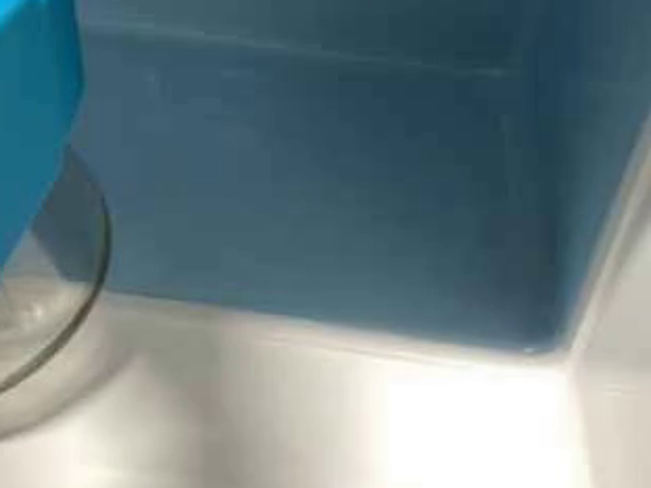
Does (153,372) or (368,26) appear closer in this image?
(153,372)

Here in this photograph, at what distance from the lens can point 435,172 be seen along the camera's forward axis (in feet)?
0.94

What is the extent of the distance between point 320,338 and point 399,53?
0.13 metres

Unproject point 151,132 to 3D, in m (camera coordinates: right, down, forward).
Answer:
(-0.056, -0.036, 0.288)

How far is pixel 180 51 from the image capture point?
0.32m

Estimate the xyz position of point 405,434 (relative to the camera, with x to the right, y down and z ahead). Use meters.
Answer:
(0.018, 0.044, 0.218)

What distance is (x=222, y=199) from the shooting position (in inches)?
10.57

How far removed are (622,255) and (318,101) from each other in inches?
5.16

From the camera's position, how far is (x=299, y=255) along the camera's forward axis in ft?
0.84

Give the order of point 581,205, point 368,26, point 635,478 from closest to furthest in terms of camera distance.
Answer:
point 635,478 → point 581,205 → point 368,26

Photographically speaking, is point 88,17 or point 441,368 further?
point 88,17

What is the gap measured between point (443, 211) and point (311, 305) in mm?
55

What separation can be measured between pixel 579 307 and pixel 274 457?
0.08 m

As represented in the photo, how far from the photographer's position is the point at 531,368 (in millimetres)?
234

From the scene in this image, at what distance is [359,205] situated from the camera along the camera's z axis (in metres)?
0.27

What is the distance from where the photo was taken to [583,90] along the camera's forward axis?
0.25m

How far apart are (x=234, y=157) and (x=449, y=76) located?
89mm

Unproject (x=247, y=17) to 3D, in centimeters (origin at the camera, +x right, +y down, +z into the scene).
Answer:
(-2.8, -8.1, 31.8)

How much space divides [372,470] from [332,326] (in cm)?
4.1

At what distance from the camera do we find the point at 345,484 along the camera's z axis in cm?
20.7

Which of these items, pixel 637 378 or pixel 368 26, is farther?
pixel 368 26

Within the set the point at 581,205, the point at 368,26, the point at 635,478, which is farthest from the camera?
the point at 368,26

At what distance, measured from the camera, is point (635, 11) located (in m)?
0.21
